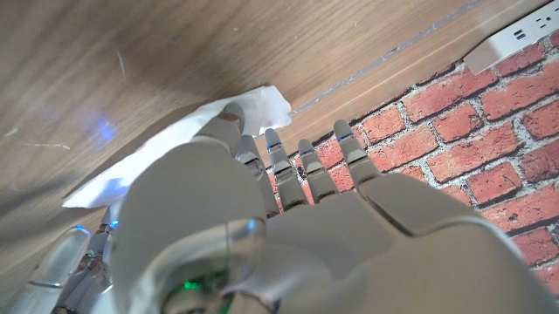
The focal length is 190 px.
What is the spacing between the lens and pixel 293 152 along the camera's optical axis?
0.501m

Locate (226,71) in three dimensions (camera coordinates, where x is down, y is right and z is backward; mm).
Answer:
(-53, -31, -124)

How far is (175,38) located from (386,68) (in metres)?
0.266

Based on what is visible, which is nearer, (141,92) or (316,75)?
(141,92)

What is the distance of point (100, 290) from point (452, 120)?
636 millimetres

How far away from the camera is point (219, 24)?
3.69 inches

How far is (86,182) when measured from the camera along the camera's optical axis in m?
0.162

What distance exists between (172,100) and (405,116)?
1.654 ft

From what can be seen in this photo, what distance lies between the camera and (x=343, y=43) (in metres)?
0.158

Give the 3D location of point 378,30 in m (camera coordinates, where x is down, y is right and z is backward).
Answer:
(-0.104, 0.089, -0.167)

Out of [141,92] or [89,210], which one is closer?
[141,92]

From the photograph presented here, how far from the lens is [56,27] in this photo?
66mm

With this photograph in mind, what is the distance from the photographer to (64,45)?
7.2cm

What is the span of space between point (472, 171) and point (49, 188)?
661 mm

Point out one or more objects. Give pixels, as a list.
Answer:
- tissue [166,149]

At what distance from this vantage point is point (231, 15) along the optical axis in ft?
0.302

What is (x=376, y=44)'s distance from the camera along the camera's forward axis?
187mm

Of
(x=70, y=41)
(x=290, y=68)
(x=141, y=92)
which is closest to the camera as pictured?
(x=70, y=41)
